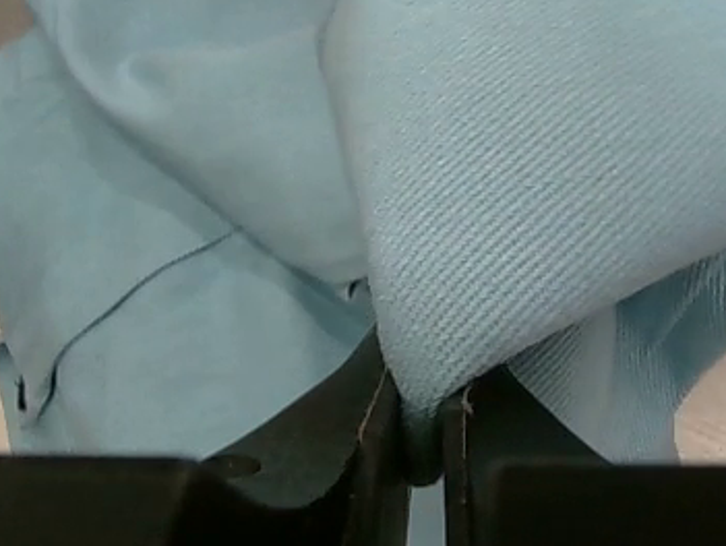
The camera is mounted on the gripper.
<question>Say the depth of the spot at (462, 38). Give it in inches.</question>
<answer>about 5 in</answer>
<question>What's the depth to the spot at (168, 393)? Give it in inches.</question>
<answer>about 12 in</answer>
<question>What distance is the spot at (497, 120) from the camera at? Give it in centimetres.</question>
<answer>about 12 cm</answer>
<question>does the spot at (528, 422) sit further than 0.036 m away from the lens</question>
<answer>yes</answer>
